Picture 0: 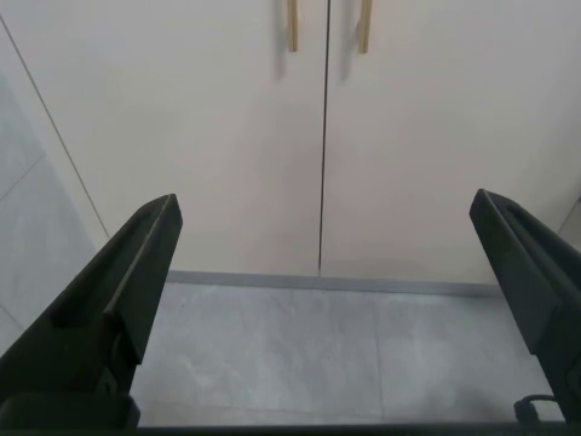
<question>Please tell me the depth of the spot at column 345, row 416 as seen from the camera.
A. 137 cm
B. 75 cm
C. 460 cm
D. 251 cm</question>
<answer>B</answer>
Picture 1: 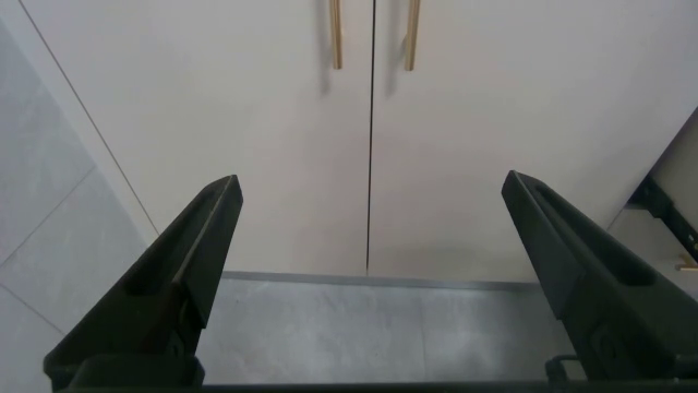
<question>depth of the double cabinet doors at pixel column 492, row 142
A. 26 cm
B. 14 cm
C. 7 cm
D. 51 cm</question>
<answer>D</answer>
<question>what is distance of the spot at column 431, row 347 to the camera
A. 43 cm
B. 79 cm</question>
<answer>B</answer>
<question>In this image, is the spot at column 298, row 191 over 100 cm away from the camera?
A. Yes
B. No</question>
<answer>B</answer>
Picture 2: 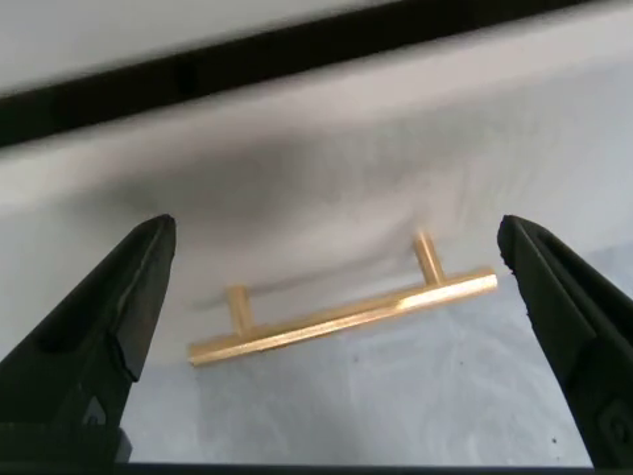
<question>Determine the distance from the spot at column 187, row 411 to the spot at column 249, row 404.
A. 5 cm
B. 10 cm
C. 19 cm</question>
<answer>B</answer>
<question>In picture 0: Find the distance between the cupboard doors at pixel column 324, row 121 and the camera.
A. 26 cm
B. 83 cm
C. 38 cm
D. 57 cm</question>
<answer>D</answer>
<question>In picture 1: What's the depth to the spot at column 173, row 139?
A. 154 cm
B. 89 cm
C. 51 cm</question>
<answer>C</answer>
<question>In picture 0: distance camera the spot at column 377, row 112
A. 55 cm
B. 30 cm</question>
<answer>A</answer>
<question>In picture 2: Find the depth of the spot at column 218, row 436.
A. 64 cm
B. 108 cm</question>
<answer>A</answer>
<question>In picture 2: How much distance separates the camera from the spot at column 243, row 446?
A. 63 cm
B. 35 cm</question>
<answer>A</answer>
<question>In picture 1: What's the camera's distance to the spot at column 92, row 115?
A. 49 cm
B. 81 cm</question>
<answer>A</answer>
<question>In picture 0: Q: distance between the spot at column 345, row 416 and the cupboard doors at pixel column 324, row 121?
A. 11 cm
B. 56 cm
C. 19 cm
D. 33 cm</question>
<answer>B</answer>
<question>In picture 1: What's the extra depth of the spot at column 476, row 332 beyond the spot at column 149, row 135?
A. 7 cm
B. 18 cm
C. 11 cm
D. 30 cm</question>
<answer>D</answer>
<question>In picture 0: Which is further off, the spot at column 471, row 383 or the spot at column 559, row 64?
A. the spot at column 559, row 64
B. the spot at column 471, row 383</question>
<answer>B</answer>
